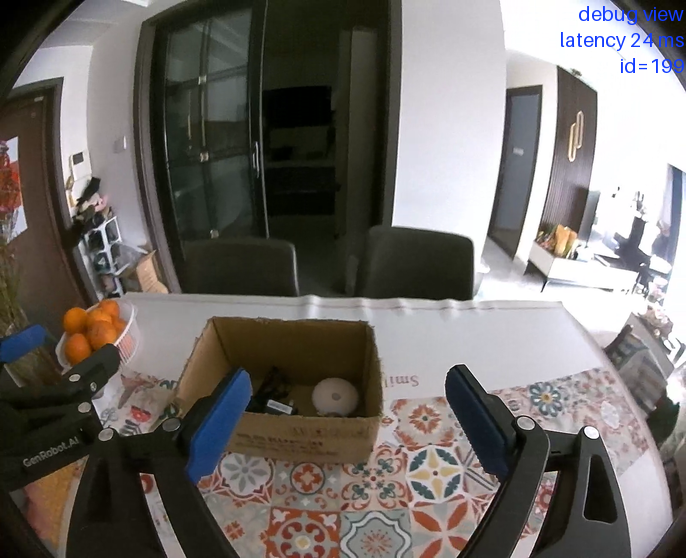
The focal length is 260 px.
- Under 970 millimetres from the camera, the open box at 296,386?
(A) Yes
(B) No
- A
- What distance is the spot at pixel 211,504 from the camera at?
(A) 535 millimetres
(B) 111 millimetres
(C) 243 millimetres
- C
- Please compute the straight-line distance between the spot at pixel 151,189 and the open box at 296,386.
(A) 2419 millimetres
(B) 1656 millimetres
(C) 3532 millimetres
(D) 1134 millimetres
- B
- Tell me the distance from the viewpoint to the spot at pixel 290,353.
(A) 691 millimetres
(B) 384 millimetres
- B
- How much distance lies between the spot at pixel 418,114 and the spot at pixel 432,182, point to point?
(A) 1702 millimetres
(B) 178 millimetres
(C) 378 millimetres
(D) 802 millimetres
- C
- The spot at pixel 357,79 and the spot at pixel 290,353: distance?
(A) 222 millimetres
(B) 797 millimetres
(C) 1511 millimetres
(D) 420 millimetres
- C
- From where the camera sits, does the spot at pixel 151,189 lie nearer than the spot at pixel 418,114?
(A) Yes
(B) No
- B
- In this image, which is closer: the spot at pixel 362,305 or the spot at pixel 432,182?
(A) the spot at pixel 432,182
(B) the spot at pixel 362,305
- B
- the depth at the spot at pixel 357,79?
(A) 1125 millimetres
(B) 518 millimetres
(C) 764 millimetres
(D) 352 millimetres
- A
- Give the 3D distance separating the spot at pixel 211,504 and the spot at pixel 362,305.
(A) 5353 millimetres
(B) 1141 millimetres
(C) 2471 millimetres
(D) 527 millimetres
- D
